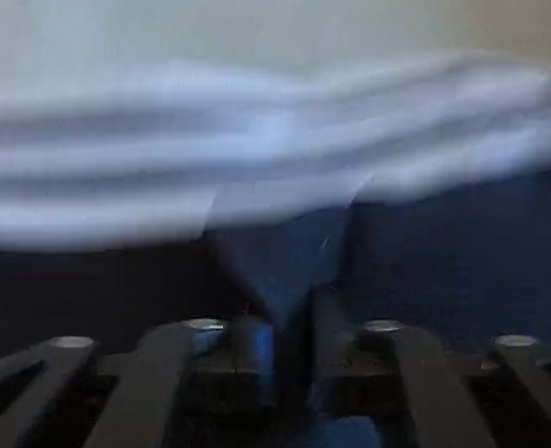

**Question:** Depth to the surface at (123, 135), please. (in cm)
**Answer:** The surface at (123, 135) sits about 19.0 cm away.

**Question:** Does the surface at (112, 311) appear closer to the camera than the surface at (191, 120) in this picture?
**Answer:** Yes.

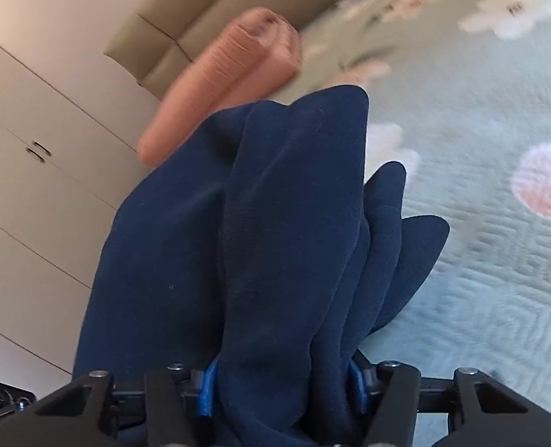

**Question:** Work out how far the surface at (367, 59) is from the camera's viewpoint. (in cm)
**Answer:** Its depth is about 62.9 cm.

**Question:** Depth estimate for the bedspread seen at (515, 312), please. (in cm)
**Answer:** 18.3 cm, roughly.

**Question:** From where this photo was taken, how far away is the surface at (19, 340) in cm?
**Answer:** Somewhere near 107.4 cm.

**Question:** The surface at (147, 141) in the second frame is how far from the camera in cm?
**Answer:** Estimated at 112.4 cm.

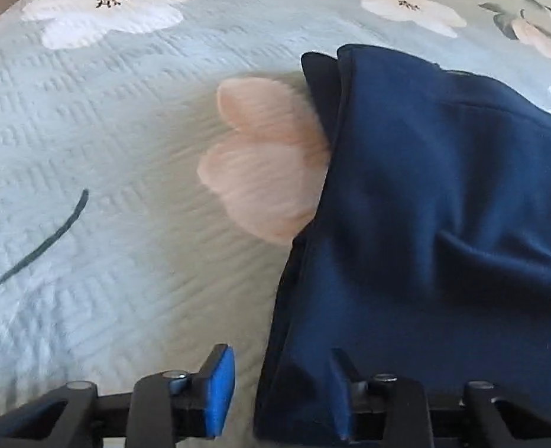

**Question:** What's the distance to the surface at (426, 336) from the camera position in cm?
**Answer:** 18.6 cm.

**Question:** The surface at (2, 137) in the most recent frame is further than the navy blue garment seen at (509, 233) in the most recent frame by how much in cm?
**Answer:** The gap is 4.1 cm.

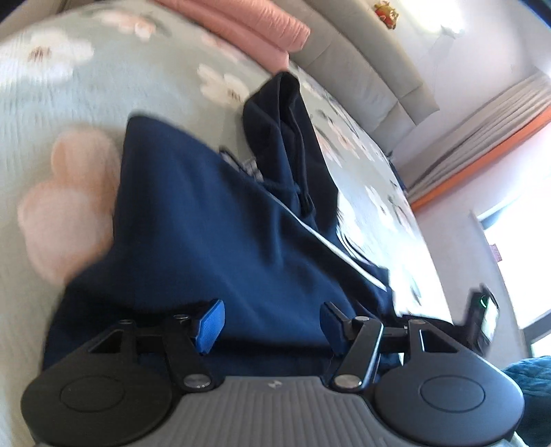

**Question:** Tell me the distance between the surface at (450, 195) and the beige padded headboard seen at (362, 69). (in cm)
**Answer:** Close to 121.8 cm.

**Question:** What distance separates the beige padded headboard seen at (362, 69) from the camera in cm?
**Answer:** That's 120.4 cm.

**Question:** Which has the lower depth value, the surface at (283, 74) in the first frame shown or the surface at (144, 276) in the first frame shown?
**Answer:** The surface at (144, 276) in the first frame shown is closer to the camera.

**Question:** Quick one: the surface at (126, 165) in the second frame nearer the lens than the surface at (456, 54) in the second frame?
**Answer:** No.

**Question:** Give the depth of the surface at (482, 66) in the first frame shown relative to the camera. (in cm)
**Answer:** The camera is 23.1 cm from the surface at (482, 66) in the first frame shown.

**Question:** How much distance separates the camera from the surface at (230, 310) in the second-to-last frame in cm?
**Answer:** Roughly 21.6 cm from the viewpoint.

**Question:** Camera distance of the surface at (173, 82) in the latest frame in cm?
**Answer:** Approximately 33.5 cm.

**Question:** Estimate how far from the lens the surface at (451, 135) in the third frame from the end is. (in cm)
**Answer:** 33.1 cm or so.

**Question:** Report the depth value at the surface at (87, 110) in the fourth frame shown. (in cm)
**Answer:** It's about 19.7 cm away.

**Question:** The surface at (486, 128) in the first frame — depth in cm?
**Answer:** 21.2 cm, roughly.

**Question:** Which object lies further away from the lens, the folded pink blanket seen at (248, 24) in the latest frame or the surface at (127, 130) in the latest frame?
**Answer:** The folded pink blanket seen at (248, 24) in the latest frame lies farther out.

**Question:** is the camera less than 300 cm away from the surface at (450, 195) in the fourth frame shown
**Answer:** Yes.

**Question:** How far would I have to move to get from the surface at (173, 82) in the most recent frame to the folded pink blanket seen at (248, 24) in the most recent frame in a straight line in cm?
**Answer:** Straight line: 54.0 cm.

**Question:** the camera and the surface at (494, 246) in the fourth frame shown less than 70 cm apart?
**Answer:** No.

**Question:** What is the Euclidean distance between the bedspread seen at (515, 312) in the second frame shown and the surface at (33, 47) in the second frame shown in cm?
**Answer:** Best guess: 236.4 cm.

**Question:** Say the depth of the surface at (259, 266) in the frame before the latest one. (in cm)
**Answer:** I'd say 23.6 cm.

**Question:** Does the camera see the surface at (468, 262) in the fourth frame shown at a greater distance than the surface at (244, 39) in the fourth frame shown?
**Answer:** Yes.

